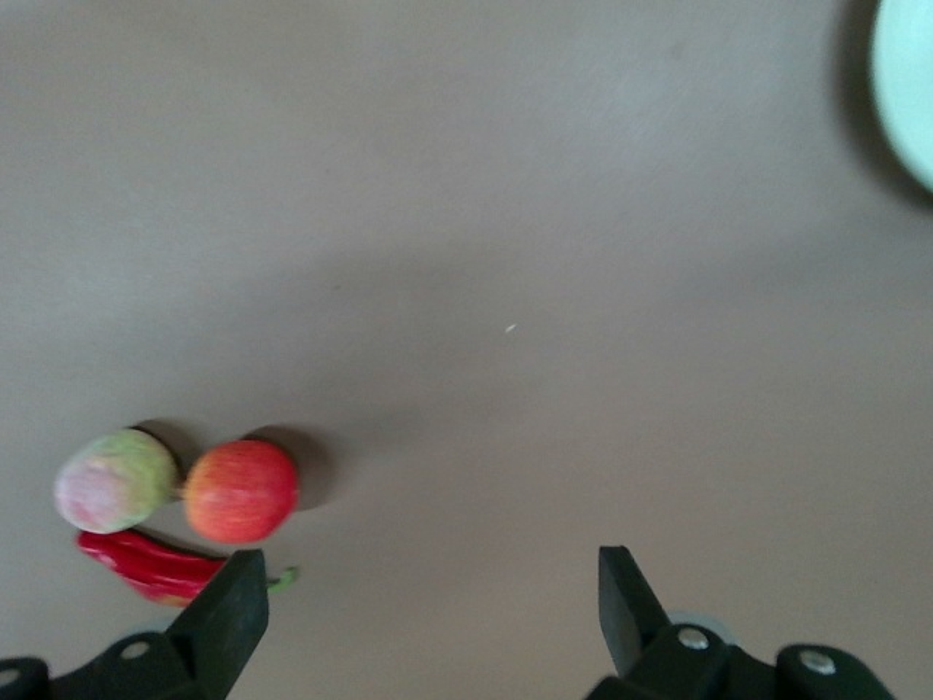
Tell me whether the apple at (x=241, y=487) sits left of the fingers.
yep

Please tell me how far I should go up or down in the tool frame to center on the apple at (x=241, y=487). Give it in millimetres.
64 mm down

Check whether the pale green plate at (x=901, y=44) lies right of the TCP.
yep

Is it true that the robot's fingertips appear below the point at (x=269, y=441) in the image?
yep

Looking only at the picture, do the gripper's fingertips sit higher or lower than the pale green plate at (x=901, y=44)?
lower

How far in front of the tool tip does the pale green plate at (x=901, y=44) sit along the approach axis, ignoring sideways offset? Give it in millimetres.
about 210 mm

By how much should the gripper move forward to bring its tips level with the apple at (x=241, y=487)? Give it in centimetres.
about 23.2 cm

